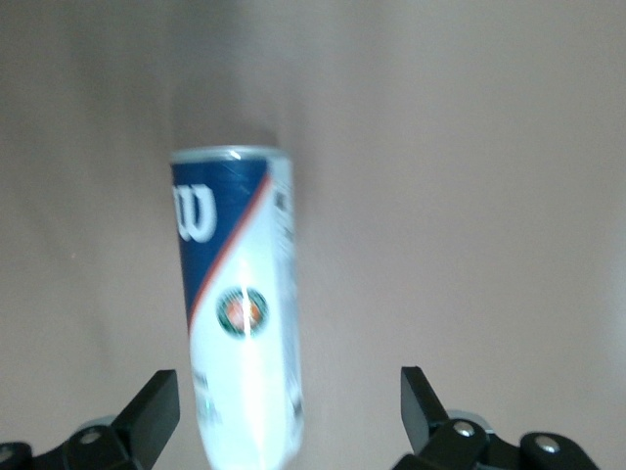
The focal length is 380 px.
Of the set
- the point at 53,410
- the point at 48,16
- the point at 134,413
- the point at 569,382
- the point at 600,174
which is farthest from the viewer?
the point at 569,382

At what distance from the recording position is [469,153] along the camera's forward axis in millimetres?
303

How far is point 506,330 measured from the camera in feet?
1.121

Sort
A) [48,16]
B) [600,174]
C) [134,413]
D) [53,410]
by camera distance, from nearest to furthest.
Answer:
[134,413], [48,16], [53,410], [600,174]

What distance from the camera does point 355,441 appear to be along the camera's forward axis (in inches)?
13.12

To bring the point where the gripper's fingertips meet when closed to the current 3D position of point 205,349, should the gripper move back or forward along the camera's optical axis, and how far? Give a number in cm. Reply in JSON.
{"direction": "forward", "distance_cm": 3.5}

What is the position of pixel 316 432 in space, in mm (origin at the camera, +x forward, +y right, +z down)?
(325, 1, 169)

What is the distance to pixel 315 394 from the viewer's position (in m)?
0.320

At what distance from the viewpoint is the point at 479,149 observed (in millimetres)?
303

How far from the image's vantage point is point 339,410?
326 mm

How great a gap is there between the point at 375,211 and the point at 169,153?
0.526 ft

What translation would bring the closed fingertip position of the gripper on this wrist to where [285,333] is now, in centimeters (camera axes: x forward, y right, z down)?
(4.6, -0.6, -0.6)

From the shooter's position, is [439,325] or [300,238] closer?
[300,238]

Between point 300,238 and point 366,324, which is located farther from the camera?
point 366,324

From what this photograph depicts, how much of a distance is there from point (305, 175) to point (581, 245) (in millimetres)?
258

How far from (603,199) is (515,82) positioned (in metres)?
0.134

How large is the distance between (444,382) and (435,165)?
193mm

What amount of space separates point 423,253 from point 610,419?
278 millimetres

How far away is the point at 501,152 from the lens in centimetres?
30.6

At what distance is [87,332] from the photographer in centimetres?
28.0

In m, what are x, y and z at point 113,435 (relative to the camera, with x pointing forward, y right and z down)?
(0.105, -0.056, 0.056)

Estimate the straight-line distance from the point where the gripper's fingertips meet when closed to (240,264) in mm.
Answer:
60

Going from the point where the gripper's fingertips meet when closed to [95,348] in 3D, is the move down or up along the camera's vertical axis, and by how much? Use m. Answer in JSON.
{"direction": "down", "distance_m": 0.024}

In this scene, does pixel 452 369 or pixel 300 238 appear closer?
pixel 300 238

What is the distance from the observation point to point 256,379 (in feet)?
0.655

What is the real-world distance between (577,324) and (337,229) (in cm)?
25.2

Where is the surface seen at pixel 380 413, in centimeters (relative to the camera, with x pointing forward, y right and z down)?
(33.3, 5.7, 15.7)
